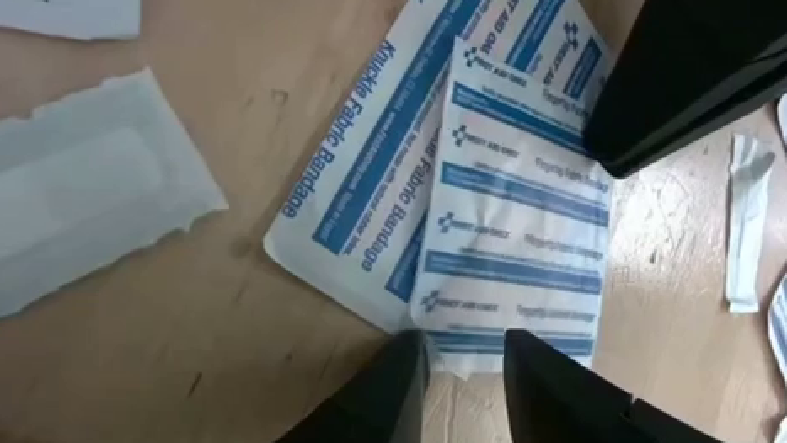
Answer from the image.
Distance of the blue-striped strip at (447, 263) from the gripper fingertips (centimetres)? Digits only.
2.1
